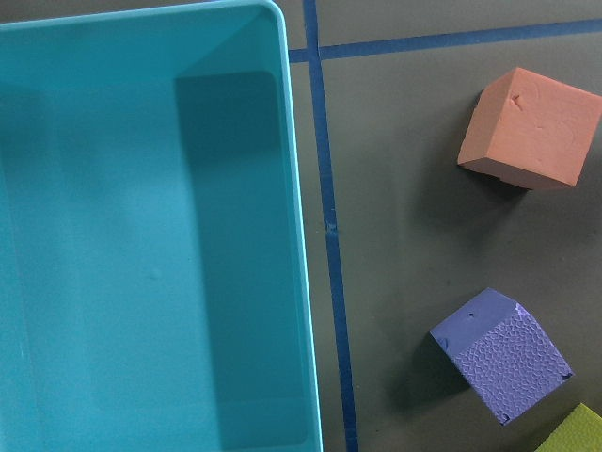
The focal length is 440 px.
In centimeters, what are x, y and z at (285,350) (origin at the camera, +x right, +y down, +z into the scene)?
(-1.3, 10.0, 35.7)

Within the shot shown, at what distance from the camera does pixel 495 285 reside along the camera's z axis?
1.155 ft

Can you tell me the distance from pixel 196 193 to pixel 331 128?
118 millimetres

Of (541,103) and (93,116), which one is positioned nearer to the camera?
(541,103)

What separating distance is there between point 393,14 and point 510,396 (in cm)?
29.1

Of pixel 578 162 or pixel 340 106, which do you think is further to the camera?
pixel 340 106

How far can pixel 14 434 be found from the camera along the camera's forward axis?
1.124 ft

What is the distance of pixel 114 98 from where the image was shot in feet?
1.115

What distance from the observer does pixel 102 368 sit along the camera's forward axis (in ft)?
1.173

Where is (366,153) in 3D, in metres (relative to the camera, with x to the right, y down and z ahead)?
(0.051, -0.059, 0.344)

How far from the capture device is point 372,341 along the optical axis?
35.6 cm

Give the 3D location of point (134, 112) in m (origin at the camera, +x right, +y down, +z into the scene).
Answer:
(-0.130, -0.090, 0.340)

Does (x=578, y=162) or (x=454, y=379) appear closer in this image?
(x=578, y=162)

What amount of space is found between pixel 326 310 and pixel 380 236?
7.3cm

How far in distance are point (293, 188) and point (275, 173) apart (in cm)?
9.9

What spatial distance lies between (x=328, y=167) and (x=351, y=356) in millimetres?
154

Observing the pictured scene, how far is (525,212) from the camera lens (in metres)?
0.347

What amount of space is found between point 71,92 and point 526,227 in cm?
37.3

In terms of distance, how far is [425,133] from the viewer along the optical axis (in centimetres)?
34.2

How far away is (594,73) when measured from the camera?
1.107ft

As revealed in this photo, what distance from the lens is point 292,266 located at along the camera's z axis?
0.350 meters
